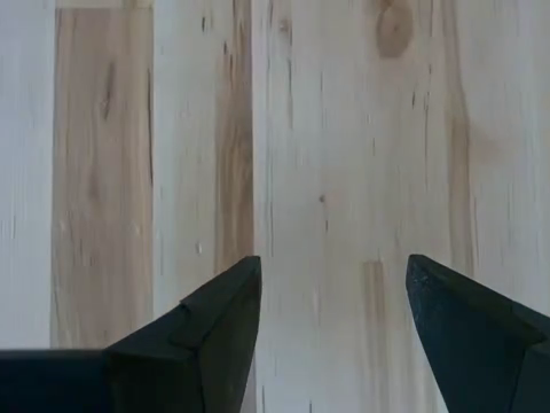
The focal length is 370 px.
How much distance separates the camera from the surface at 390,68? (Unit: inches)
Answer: 6.5
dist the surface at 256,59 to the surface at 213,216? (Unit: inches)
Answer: 2.9
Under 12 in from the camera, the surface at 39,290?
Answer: yes
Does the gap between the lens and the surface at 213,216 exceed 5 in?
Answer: yes
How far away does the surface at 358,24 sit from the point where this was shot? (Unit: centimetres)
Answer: 16.7
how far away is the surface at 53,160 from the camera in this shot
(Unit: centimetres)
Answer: 16.9
